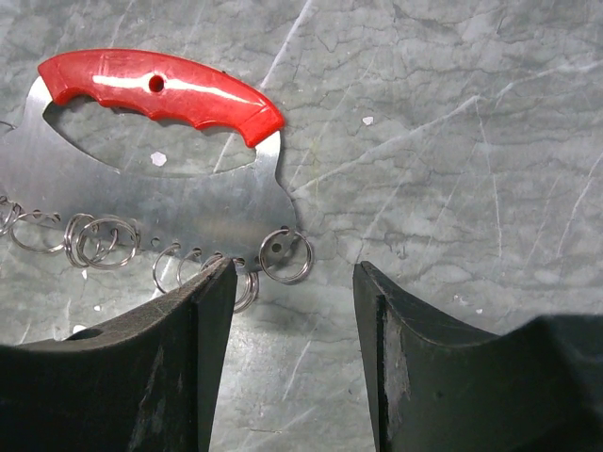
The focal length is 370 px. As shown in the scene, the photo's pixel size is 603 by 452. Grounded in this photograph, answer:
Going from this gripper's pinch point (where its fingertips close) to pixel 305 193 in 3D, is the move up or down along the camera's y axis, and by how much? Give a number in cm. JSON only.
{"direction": "up", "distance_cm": 3.0}

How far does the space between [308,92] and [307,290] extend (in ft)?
0.289

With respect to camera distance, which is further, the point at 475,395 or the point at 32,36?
the point at 32,36

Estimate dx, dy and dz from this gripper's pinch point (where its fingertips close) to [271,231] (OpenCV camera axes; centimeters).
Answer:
(-1.3, -1.3, 1.8)

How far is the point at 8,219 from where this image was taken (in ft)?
0.603

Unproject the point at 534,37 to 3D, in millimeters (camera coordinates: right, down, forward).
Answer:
(93, -77, 151)

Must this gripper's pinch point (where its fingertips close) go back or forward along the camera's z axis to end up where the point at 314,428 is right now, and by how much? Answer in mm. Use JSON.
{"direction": "forward", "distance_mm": 21}

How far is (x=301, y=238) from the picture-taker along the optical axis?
167 mm

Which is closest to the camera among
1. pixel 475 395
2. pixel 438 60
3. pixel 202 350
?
pixel 475 395

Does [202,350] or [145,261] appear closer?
[202,350]

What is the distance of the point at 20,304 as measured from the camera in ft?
0.608

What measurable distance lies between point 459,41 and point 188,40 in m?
0.119

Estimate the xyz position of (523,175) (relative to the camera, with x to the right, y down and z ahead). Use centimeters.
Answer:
(9.0, -2.0, 15.4)

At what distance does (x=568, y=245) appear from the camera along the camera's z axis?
0.154m

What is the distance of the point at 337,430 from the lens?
169 mm

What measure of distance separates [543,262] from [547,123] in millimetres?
58

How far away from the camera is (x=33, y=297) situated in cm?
18.4

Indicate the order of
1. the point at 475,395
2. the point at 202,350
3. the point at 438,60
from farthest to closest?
the point at 438,60 → the point at 202,350 → the point at 475,395

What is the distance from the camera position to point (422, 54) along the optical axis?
157 millimetres

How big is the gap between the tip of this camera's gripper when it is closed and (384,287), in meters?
0.048

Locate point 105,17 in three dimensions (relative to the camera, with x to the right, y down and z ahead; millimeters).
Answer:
(-95, -97, 172)

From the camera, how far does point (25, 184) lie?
180mm

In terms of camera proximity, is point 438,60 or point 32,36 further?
point 32,36

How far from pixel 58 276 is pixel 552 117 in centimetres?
23.8

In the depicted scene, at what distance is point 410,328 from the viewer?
0.078 meters

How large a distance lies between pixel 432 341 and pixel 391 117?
0.116 meters

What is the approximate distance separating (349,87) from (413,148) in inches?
1.52
